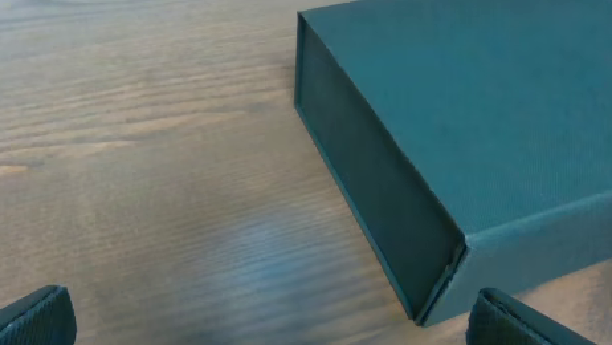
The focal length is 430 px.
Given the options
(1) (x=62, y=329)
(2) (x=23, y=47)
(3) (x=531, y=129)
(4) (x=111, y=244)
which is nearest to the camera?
(1) (x=62, y=329)

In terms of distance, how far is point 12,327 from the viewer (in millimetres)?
71

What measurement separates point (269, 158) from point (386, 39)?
0.355ft

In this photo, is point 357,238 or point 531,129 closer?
point 531,129

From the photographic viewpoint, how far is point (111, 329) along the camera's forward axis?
0.699 ft

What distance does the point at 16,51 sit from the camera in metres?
0.361

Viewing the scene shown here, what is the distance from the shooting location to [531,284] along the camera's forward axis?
0.237 meters

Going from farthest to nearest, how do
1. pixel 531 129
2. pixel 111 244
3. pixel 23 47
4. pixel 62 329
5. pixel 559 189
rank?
1. pixel 23 47
2. pixel 111 244
3. pixel 531 129
4. pixel 559 189
5. pixel 62 329

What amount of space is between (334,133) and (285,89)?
96 millimetres

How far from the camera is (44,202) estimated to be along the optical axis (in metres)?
0.259

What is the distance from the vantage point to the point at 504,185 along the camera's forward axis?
7.19 inches

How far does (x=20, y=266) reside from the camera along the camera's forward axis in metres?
0.231

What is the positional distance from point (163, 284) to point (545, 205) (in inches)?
7.33

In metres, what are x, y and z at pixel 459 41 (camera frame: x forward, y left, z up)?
(0.250, -0.086, 0.075)

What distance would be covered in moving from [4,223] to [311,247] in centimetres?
18.8

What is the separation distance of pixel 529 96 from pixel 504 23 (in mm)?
68

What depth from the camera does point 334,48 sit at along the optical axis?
0.240 metres

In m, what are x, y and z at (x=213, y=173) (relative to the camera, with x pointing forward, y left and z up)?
(0.283, 0.062, 0.000)

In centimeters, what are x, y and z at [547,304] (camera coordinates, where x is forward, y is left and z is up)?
(24.0, -12.7, -6.9)

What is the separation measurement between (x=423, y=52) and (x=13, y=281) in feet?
0.851

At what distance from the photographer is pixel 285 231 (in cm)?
25.8

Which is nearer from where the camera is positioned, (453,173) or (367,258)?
(453,173)

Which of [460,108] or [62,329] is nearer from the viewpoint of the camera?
[62,329]
